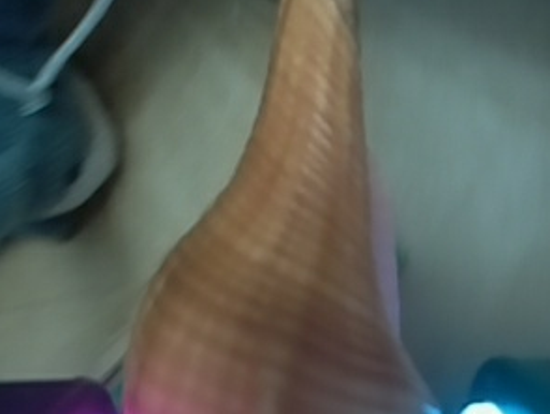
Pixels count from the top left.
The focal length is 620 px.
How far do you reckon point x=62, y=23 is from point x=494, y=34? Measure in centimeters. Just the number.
8.3
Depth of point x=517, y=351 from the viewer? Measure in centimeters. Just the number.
12.5
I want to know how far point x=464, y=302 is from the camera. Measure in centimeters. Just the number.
12.7
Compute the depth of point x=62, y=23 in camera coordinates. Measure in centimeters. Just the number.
10.5
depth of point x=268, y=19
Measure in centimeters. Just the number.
13.0
